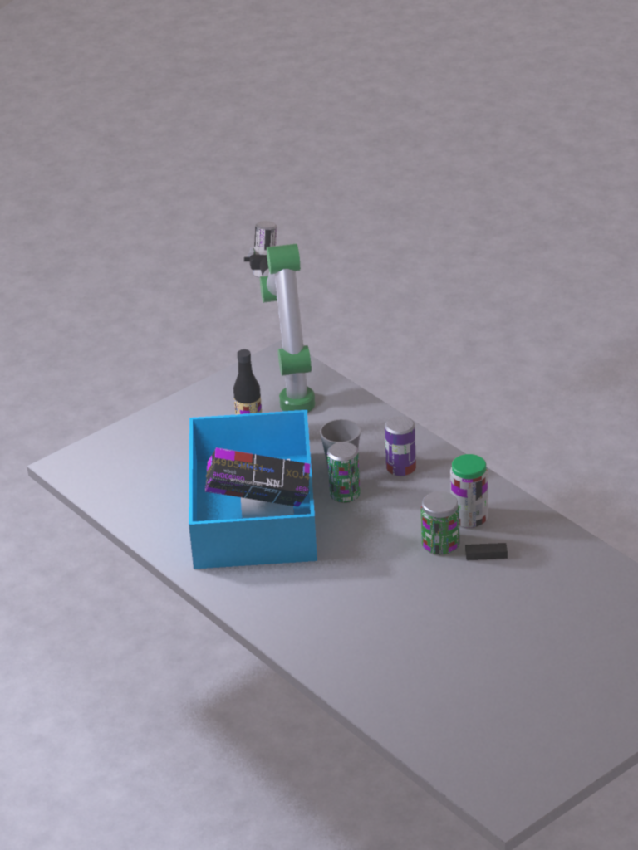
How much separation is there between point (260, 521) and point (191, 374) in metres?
2.049

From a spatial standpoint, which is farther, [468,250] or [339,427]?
[468,250]

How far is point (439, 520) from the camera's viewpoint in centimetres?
453.3

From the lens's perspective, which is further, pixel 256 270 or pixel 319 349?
pixel 319 349

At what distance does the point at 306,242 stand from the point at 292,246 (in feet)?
7.266

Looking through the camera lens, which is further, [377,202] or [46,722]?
[377,202]

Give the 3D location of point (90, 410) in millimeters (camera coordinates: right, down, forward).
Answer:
(-665, -42, 6404)

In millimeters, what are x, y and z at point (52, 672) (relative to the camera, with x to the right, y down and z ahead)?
(-666, 620, 5486)

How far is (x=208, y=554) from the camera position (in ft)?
14.997

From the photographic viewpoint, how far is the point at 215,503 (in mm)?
4767

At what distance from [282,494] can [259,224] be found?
1003mm

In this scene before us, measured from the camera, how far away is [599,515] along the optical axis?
589.4 centimetres

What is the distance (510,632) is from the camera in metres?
4.385

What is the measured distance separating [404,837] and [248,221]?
9.218 ft

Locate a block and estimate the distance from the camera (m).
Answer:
[486, 551], 4.563 m

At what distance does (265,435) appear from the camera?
4859 mm

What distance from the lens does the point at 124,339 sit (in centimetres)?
670.3

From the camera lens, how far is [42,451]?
6.252 metres
